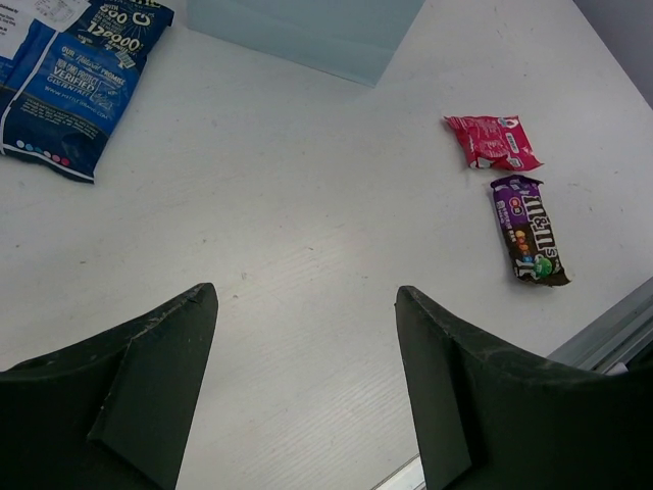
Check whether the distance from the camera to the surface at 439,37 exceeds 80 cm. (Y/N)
N
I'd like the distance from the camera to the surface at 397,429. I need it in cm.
34.2 cm
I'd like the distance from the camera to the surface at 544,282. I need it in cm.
40.6 cm
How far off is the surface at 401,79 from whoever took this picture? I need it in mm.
465 mm
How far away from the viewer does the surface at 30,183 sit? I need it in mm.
321 mm
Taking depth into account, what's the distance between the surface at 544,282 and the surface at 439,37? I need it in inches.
12.9 in
